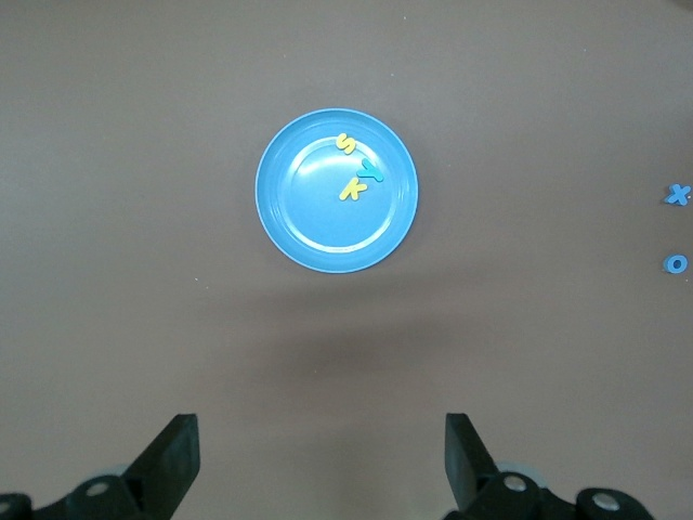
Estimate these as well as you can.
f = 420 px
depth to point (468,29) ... 49.4 centimeters
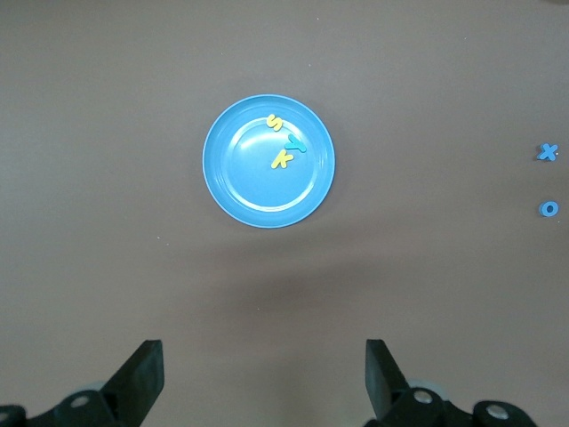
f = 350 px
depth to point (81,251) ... 56.1 centimeters
